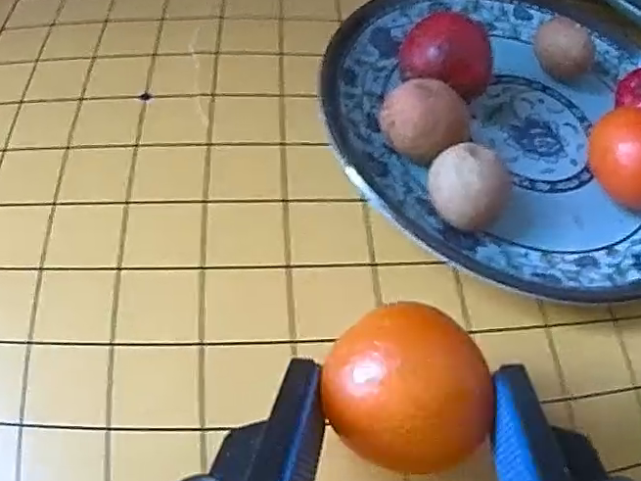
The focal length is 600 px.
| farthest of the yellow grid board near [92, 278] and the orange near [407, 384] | The yellow grid board. |
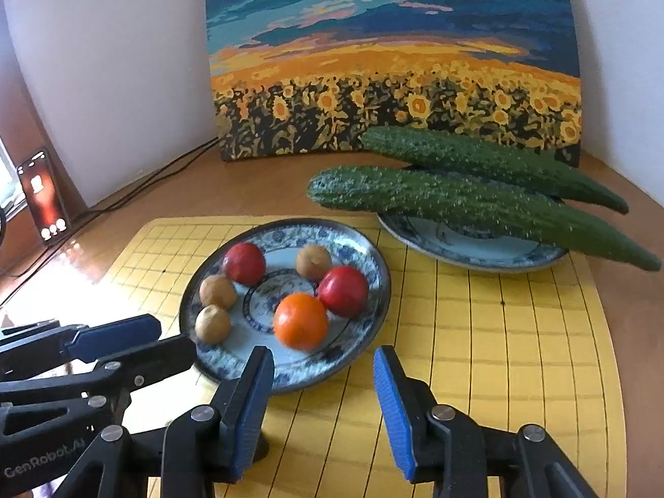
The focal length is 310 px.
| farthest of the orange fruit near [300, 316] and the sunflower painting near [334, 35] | The sunflower painting. |
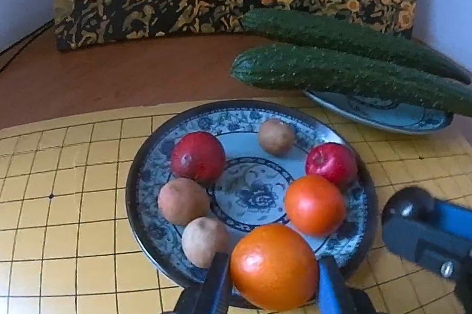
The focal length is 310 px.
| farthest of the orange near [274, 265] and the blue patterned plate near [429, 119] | The blue patterned plate. |
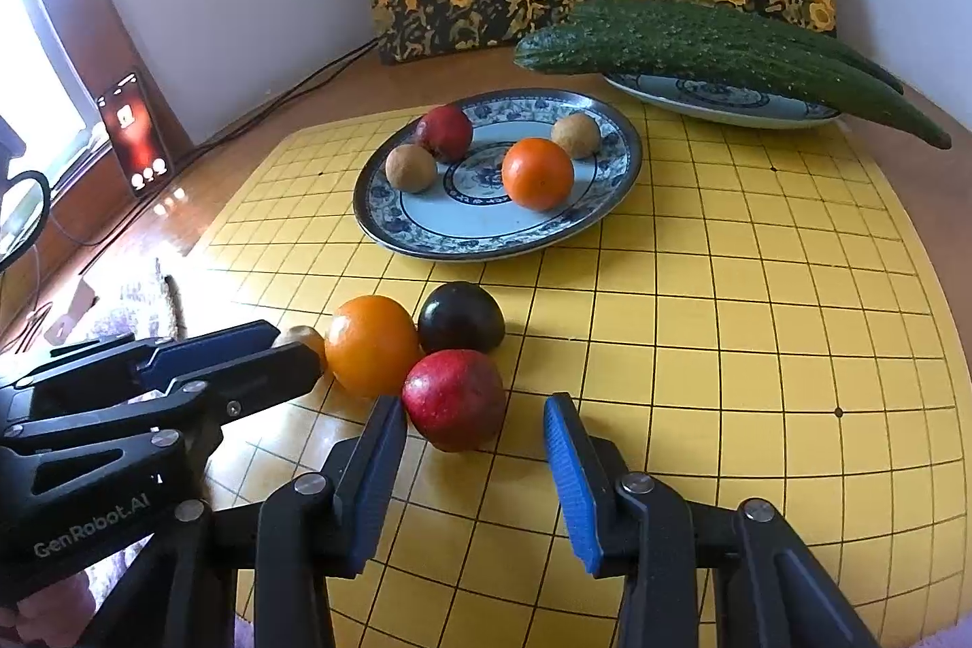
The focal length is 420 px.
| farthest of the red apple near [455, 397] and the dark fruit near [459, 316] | The dark fruit. |
